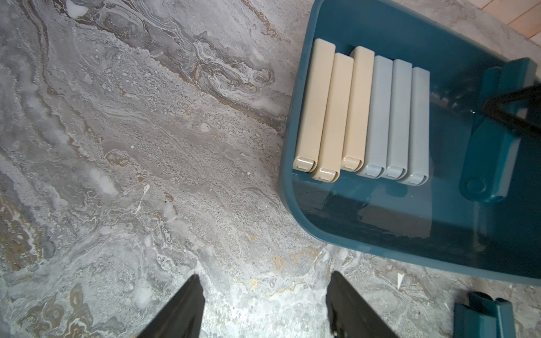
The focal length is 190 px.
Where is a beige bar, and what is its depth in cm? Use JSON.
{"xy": [318, 81], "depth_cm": 21.0}
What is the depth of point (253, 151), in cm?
22.6
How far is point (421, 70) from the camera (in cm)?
23.7
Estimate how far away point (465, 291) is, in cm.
26.4
